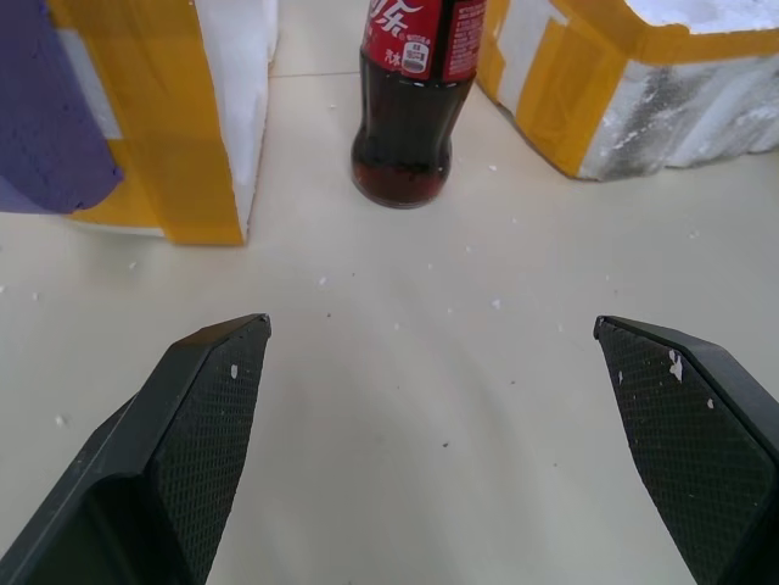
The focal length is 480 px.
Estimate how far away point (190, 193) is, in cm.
20.9
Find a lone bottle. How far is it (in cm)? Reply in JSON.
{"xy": [414, 111], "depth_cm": 22.3}
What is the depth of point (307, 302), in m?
0.226
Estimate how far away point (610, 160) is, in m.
0.296
